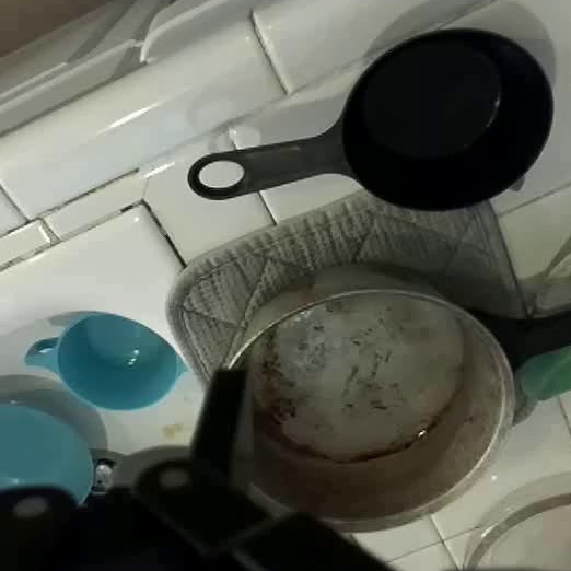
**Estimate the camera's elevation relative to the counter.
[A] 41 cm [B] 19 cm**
[A] 41 cm

